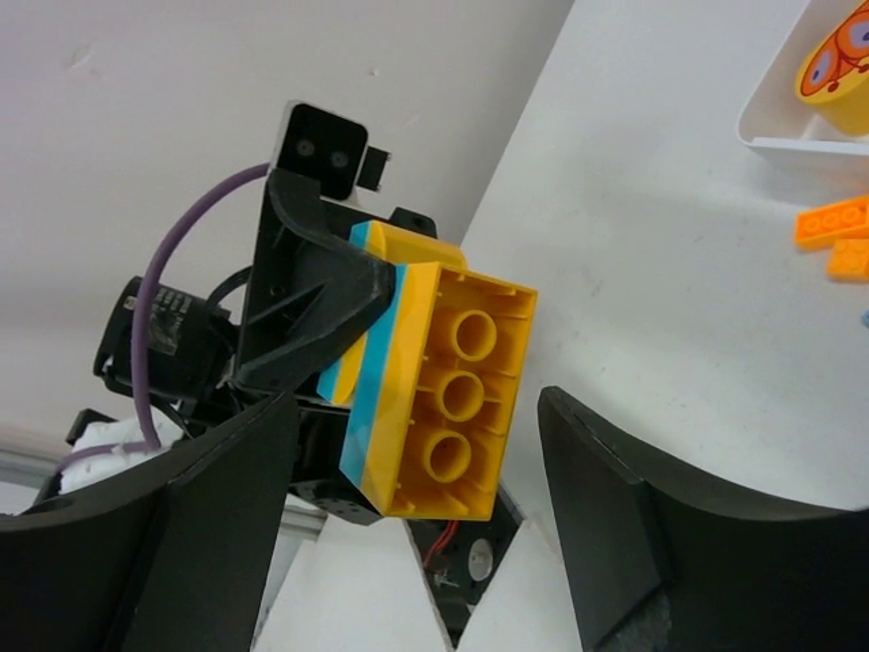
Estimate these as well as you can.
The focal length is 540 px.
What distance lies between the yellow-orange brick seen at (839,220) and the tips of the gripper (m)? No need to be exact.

0.22 metres

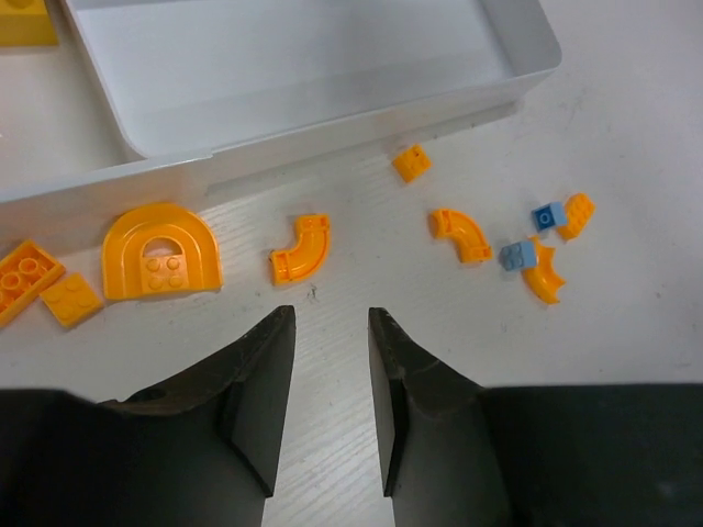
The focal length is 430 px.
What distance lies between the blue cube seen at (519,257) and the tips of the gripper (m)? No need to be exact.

0.15 metres

